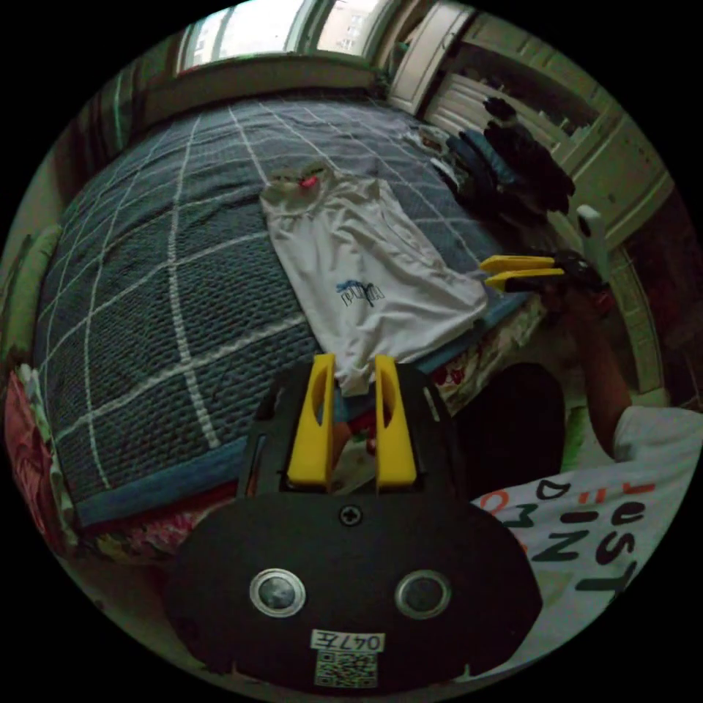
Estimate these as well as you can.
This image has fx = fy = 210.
(1) camera to pixel (349, 334) distance pls
Options: 6.2 inches | 3.7 inches | 10.3 inches | 17.3 inches
Solution: 10.3 inches
(2) Checking: how far is pixel (281, 353) from pixel (287, 362)?
Solution: 0.5 inches
(3) What's the distance from my viewpoint to pixel (340, 298)?
Options: 19.0 inches | 11.0 inches
Solution: 11.0 inches
(4) Estimate the camera's range to pixel (269, 357).
Options: 9.6 inches | 18.4 inches
Solution: 9.6 inches
(5) How far does pixel (349, 334) sit from pixel (404, 235)?
Options: 16.2 inches | 26.1 inches | 10.1 inches | 42.2 inches
Solution: 10.1 inches
(6) Is pixel (404, 235) out past 20 inches from the camera?
Options: No | Yes
Solution: No
(7) Estimate depth: pixel (287, 362).
Options: 5.2 inches | 18.2 inches | 34.1 inches | 9.8 inches
Solution: 9.8 inches
(8) What distance is pixel (281, 353) from the camera at?
Options: 1.2 inches | 4.8 inches | 2.4 inches | 9.8 inches
Solution: 9.8 inches
